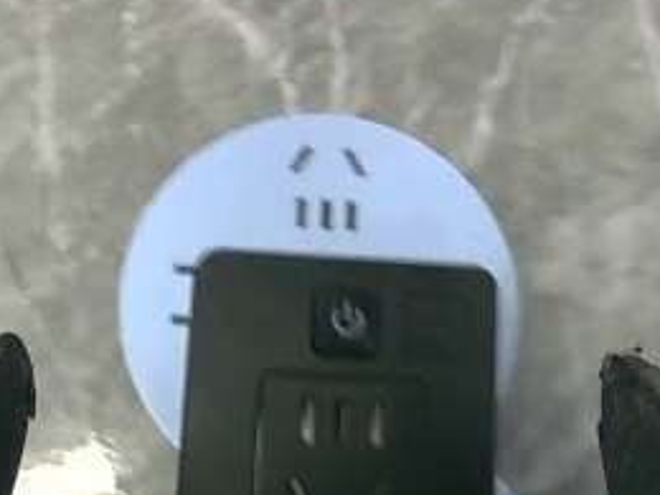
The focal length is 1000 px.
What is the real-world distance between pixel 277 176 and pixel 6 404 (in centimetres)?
12.5

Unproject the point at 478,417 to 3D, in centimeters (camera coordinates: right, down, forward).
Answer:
(2.8, 3.2, 18.6)

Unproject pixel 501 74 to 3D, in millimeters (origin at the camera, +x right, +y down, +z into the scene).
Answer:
(52, -52, 300)

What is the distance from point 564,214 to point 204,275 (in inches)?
5.50

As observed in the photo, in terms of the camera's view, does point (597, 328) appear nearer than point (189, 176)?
No

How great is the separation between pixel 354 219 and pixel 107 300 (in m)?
0.073

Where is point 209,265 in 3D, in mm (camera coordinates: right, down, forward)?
(-22, 3, 187)

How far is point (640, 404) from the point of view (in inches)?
5.03

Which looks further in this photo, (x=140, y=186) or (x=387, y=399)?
(x=140, y=186)

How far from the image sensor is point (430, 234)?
0.254 metres

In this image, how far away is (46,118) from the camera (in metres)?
0.284

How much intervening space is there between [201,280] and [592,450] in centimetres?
14.0

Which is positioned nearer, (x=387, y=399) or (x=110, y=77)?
(x=387, y=399)

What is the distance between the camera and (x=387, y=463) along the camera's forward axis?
0.182m

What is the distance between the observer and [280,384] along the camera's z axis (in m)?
0.183

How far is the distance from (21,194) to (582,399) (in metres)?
0.167

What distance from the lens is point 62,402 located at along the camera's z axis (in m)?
0.266

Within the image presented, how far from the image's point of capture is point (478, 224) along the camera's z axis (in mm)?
256

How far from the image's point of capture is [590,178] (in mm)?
294

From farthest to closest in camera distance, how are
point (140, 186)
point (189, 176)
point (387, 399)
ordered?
point (140, 186) > point (189, 176) > point (387, 399)

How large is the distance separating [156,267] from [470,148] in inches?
4.01

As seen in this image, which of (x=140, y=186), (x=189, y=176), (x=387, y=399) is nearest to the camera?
(x=387, y=399)

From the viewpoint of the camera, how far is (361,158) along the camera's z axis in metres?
0.258
